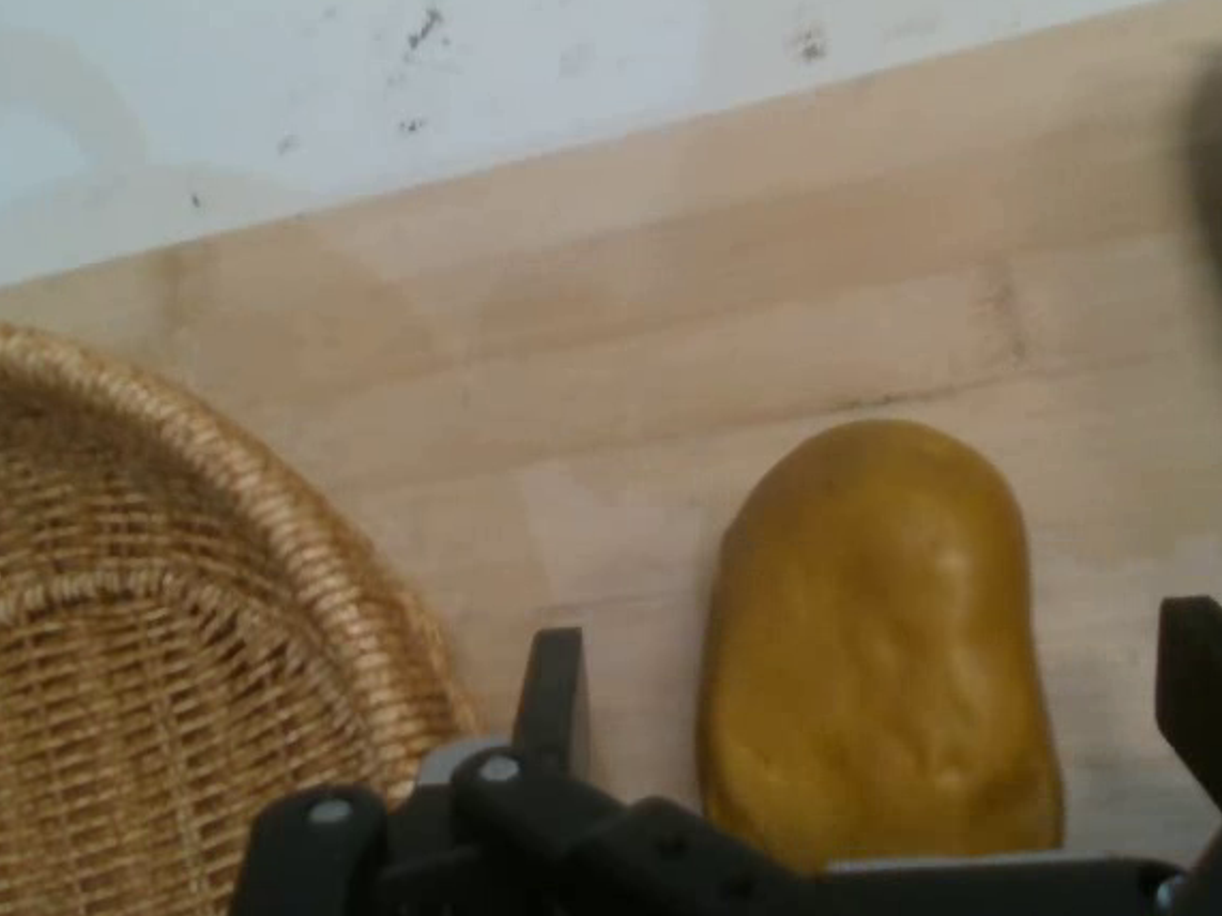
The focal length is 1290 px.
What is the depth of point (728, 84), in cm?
29.4
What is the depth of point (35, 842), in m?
0.296
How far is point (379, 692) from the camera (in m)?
0.197
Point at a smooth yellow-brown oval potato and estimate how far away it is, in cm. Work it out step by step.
Pixel: (874, 640)
Edge pixels: (703, 660), (1029, 628)
Size in the image = √((1029 − 703)² + (660 − 628)²) = 328 px
True size ≈ 5.4 cm
Depth = focal length × true size ÷ size in the image = 1290 × 5.4 ÷ 328 = 21.2 cm
